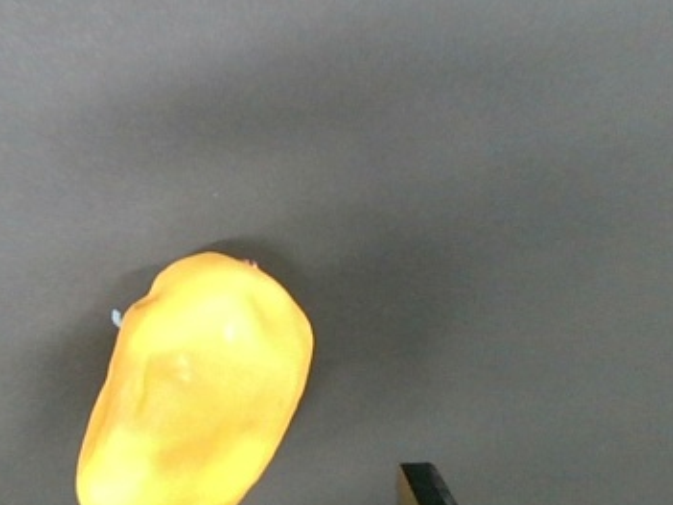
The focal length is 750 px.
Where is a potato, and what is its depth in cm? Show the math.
Position in the image: (194, 396)
Edge pixels: (104, 379), (286, 433)
Apparent size = sqrt((286 - 104)^2 + (433 - 379)^2) = 190 px
Physical size: about 5.7 cm
Depth = focal length * physical size / apparent size = 750 * 5.7 / 190 = 22.5 cm
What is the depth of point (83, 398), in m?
0.257
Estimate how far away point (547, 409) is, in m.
0.281
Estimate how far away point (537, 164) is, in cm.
25.5
